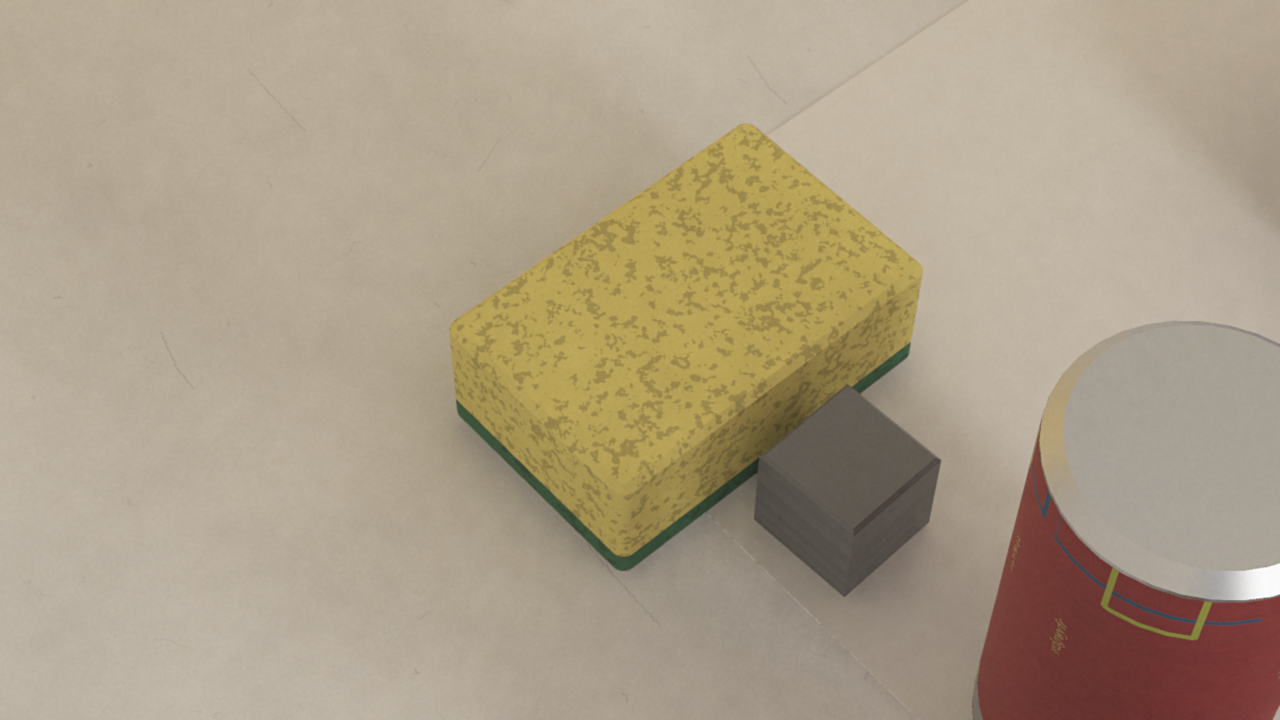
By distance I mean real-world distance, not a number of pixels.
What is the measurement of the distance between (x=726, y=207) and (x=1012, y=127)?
11.0 cm

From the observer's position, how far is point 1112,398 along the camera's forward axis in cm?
48.2

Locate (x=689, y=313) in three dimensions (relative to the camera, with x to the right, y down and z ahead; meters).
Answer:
(0.012, -0.011, 0.598)

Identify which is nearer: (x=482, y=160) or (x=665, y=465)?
(x=665, y=465)

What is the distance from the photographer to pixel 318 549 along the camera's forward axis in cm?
60.3

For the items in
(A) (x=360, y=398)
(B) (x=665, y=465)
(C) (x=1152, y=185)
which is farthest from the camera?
(C) (x=1152, y=185)

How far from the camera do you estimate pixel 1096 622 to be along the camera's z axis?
1.585 feet

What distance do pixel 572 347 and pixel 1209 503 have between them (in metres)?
0.179

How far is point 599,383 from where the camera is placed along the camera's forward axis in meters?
0.586

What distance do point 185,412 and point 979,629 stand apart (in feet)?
0.690

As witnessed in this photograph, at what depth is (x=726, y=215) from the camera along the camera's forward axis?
2.021ft

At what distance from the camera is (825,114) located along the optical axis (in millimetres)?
686

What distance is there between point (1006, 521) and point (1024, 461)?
0.062 feet

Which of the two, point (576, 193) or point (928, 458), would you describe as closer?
point (928, 458)

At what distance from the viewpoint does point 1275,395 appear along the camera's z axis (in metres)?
0.483

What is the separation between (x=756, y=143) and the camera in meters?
0.630

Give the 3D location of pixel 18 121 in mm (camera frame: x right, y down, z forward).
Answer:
(-175, -67, 684)
